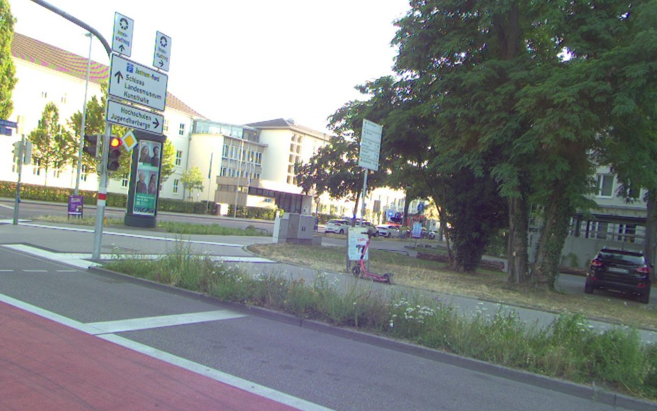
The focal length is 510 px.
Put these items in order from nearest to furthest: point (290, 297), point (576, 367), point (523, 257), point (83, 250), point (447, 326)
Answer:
point (576, 367) → point (447, 326) → point (290, 297) → point (83, 250) → point (523, 257)

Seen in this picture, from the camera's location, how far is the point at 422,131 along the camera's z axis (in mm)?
19271

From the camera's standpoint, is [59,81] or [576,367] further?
[59,81]

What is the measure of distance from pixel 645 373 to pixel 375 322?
3.44m

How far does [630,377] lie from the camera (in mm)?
6256

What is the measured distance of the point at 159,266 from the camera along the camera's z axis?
10265 millimetres

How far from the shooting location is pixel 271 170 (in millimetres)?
79564

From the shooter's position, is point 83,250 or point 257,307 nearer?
point 257,307

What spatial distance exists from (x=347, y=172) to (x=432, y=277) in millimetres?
20584

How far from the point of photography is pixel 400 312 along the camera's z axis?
8081 millimetres

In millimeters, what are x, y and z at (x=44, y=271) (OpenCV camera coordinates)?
(-5727, 1272, 9712)

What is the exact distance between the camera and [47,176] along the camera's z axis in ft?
180

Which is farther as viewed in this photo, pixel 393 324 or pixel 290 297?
pixel 290 297

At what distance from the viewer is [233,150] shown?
7533cm

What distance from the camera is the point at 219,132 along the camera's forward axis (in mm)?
77036

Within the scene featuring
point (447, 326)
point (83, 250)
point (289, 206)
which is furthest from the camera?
point (289, 206)

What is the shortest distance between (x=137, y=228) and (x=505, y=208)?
16.1 m

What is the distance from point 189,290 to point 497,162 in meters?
11.2

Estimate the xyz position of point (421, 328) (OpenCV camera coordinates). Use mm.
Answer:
(1370, 1780, 7689)

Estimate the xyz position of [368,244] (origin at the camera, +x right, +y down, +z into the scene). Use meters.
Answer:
(0.98, 0.97, 13.00)

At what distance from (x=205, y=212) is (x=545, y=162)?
4783cm

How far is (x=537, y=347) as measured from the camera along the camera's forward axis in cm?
717

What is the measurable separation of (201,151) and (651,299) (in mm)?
63672
